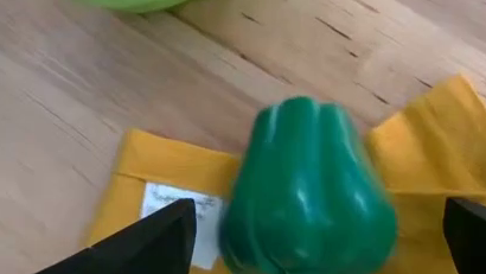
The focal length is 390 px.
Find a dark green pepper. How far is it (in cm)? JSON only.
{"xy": [307, 203], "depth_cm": 9.6}
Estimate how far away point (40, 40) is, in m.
0.140
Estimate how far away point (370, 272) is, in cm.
10.3
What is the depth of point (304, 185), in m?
0.097
